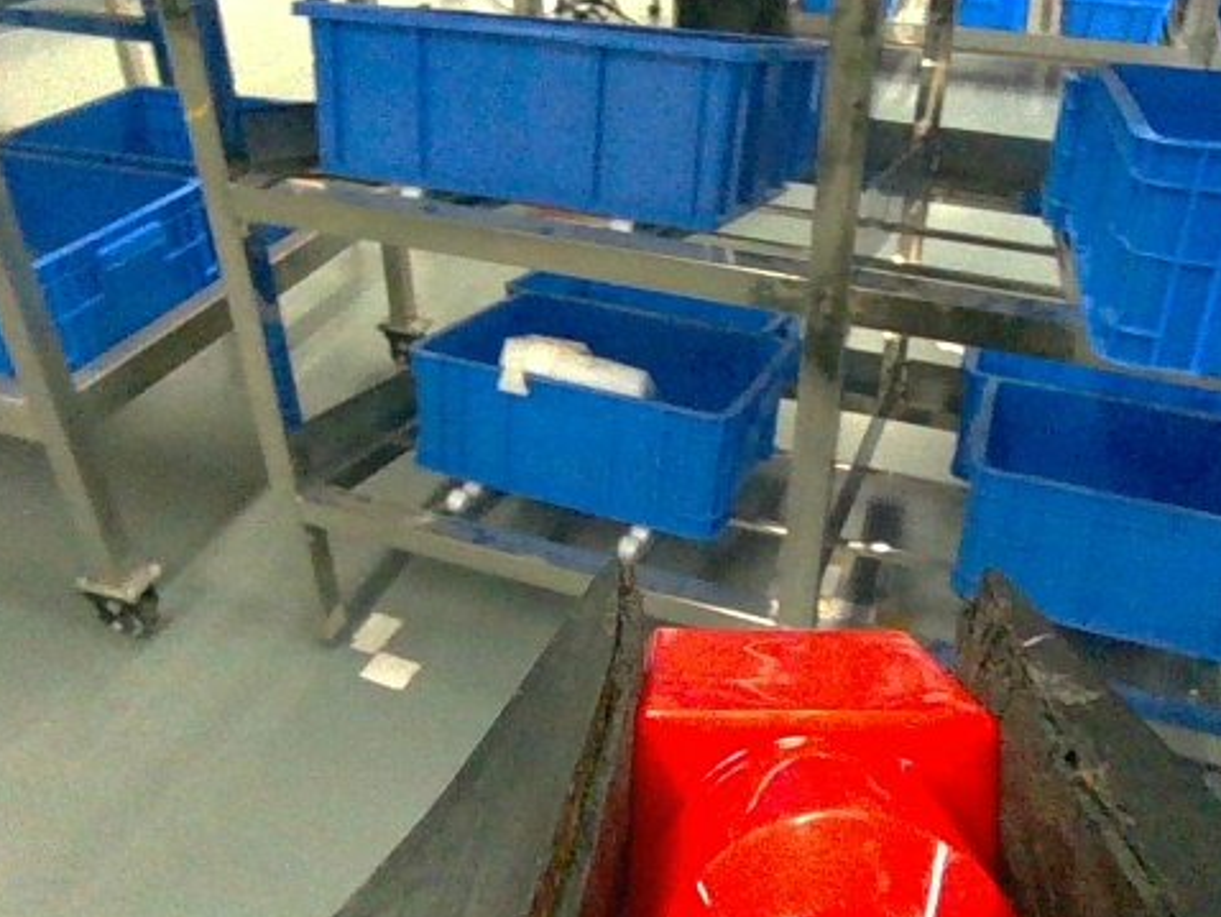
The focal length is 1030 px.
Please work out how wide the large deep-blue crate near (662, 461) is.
457 millimeters

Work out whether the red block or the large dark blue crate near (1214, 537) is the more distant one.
the large dark blue crate

